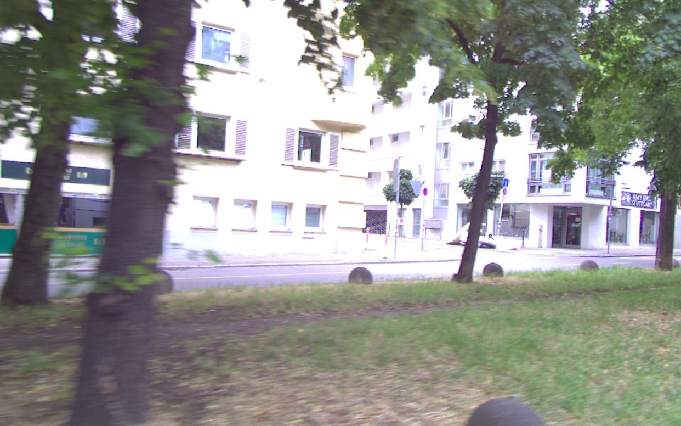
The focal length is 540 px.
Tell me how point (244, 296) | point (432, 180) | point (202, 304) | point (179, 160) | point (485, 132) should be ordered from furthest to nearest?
point (432, 180) > point (485, 132) > point (244, 296) > point (202, 304) > point (179, 160)

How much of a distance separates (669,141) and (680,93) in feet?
4.02

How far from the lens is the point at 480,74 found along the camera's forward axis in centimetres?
403

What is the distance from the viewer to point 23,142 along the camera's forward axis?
11.2 ft

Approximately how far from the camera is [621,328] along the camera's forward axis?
21.2 feet

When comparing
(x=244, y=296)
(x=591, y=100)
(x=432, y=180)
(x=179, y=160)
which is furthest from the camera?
(x=432, y=180)

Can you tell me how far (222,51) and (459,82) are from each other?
2.03 m

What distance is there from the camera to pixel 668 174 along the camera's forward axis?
10.7 metres

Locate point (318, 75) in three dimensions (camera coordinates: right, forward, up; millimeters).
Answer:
(-190, 4468, 1088)

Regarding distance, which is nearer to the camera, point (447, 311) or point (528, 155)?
point (447, 311)

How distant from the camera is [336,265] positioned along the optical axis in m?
15.8

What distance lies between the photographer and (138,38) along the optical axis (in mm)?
2752

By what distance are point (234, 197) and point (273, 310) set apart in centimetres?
1297

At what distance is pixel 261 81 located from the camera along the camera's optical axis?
266cm

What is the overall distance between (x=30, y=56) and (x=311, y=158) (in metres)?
21.5

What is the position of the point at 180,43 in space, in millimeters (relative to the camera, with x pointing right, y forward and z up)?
(-872, 2902, 888)

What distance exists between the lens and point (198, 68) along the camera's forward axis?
2805 mm

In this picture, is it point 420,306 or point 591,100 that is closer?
point 420,306

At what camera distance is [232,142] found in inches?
746

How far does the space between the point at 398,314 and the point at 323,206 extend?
14.9 meters

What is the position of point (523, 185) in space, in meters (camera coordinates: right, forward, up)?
(10.42, 31.52, 1.51)

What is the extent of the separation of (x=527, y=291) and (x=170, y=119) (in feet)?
24.0

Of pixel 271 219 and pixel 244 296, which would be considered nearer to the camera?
pixel 244 296
